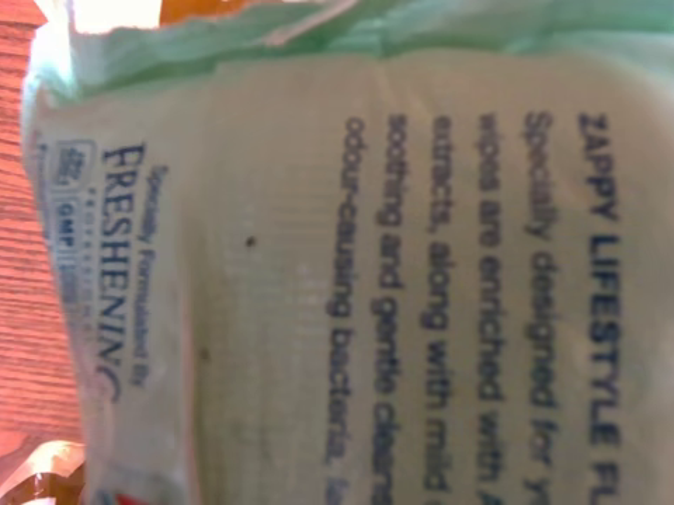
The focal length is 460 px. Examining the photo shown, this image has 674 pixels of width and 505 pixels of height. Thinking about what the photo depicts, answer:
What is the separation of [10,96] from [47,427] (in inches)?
4.89

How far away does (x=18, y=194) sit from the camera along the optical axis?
6.79 inches

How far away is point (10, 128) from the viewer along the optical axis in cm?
16.9

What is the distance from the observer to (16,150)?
17.0 centimetres

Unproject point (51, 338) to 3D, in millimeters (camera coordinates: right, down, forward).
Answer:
(-108, 33, 181)

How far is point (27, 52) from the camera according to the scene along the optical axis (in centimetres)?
16.5

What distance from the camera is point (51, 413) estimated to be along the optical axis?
18.5 centimetres

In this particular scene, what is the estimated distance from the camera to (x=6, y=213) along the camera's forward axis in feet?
0.570

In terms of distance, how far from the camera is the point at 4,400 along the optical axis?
0.605ft

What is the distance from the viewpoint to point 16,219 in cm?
17.4

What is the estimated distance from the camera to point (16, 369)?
183 mm

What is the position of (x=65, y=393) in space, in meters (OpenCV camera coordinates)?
(-0.105, 0.055, 0.184)

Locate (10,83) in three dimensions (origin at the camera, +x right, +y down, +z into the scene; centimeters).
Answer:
(-11.3, -5.9, 16.7)
